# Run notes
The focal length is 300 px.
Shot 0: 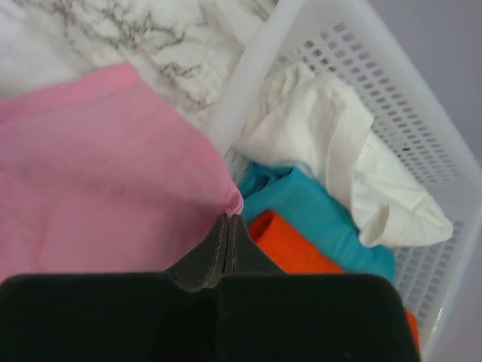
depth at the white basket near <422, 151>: 306 millimetres
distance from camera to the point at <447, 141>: 279 millimetres
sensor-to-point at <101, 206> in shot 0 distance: 212 millimetres
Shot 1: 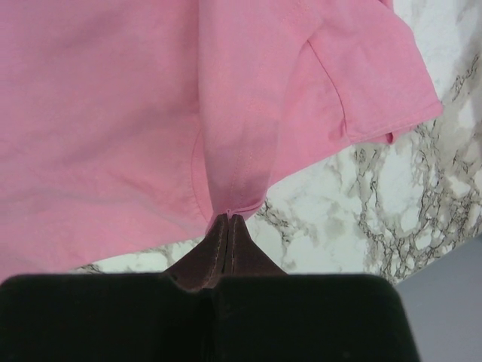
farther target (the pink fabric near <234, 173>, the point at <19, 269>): the point at <19, 269>
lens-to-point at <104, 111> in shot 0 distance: 218 millimetres
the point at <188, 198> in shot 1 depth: 251 millimetres
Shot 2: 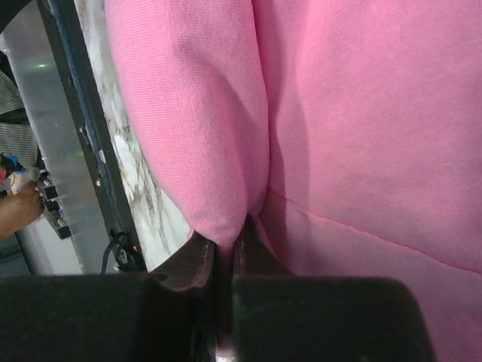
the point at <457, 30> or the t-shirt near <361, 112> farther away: the t-shirt near <361, 112>
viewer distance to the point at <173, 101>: 103 millimetres
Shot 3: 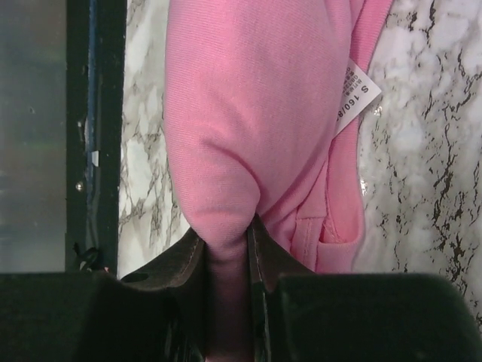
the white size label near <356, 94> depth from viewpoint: 133 millimetres
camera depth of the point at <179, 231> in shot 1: 263 millimetres
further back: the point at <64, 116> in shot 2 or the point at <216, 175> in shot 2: the point at <64, 116> in shot 2
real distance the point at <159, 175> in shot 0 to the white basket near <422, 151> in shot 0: 266 millimetres
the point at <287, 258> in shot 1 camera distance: 307 millimetres
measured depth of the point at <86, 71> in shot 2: 302 millimetres
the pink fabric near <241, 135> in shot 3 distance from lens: 105 millimetres
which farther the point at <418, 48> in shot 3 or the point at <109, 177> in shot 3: the point at <109, 177> in shot 3
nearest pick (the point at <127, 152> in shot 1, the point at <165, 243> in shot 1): the point at <127, 152> in shot 1
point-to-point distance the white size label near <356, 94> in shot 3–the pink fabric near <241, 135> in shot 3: 64 millimetres
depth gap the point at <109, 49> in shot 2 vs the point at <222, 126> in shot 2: 135 millimetres
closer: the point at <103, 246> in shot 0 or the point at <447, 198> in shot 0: the point at <103, 246> in shot 0
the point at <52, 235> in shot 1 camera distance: 238 millimetres
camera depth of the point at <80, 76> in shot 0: 204 millimetres
